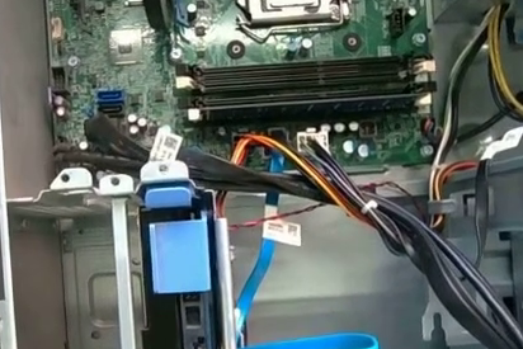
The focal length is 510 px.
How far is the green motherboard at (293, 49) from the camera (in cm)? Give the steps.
Actual span ≈ 24.3 cm
Endpoints: (51, 49), (429, 49)
Span in pixels = 429 - 51 = 378 px
Depth = focal length · actual span / span in pixels = 510 · 24.3 / 378 = 32.8 cm
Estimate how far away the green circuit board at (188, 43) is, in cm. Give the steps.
Actual span ≈ 24.2 cm
Endpoints: (50, 43), (428, 43)
Span in pixels = 428 - 50 = 378 px
Depth = focal length · actual span / span in pixels = 510 · 24.2 / 378 = 32.7 cm
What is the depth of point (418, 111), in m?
0.322
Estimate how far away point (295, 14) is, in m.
0.316
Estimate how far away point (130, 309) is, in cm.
18.7
